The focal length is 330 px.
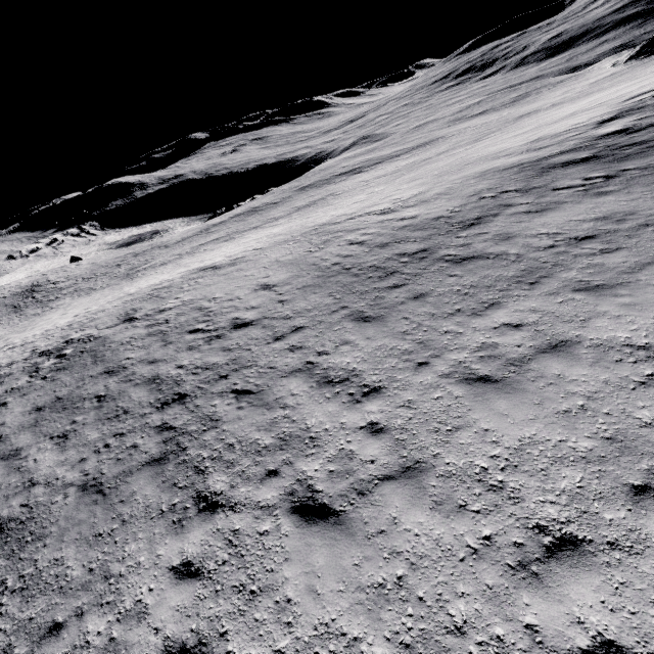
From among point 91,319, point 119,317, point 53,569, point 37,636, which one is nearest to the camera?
point 37,636

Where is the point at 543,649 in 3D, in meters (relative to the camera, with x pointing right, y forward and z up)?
(2.32, 3.51, -3.46)

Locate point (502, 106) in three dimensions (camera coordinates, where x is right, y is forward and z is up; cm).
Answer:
(2986, 5572, 3752)

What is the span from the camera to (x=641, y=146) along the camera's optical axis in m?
14.0

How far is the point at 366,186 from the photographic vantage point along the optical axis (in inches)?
1395

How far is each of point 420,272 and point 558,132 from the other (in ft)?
58.6

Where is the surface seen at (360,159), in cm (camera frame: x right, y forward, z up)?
(597, 5878, 3003)

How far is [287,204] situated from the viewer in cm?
4662

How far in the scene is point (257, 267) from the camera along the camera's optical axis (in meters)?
18.0

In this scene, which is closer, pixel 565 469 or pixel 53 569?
pixel 565 469

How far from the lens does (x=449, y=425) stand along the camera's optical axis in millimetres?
6141

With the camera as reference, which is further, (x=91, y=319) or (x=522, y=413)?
(x=91, y=319)

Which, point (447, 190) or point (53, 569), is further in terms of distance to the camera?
point (447, 190)

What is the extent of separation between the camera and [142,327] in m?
15.4

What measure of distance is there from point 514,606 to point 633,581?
1322 mm

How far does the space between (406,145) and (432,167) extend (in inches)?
1249

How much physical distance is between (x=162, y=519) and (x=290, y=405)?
340cm

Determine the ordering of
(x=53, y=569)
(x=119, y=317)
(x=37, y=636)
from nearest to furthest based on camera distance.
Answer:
1. (x=37, y=636)
2. (x=53, y=569)
3. (x=119, y=317)

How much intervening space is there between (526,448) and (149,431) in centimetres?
882

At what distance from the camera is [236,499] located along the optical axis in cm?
636

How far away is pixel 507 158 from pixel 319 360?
61.7ft

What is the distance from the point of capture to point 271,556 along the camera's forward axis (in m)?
5.25

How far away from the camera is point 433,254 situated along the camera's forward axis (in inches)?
478
